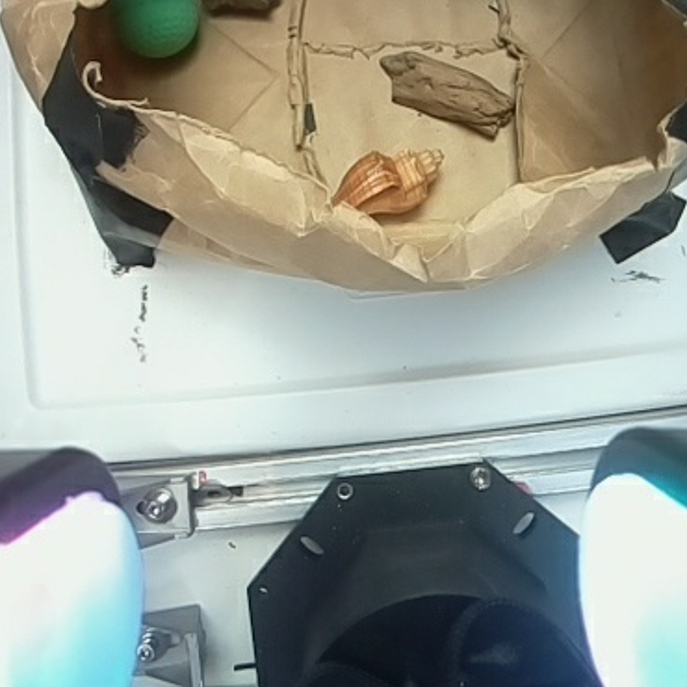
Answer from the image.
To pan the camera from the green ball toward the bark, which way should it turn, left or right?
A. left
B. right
B.

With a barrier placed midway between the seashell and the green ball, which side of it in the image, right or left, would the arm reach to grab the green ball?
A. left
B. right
A.

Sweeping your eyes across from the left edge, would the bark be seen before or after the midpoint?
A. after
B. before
A.

